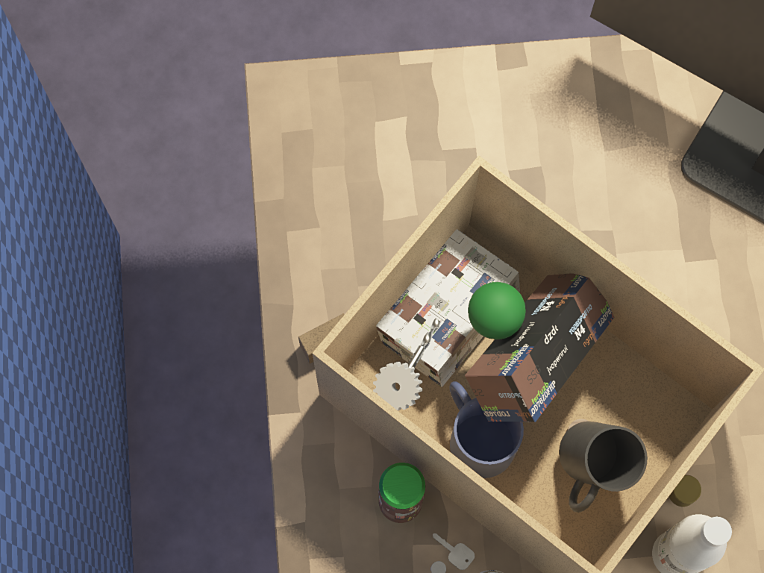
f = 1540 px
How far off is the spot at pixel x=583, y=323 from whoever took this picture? 1.81 m
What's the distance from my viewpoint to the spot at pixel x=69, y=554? 2.00 m
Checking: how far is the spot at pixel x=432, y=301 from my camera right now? 1.88 m
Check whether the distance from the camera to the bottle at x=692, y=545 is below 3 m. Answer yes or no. yes
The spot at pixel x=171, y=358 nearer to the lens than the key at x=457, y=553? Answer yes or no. no
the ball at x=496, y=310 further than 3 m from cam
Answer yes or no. no
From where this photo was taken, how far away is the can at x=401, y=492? 1.75 m
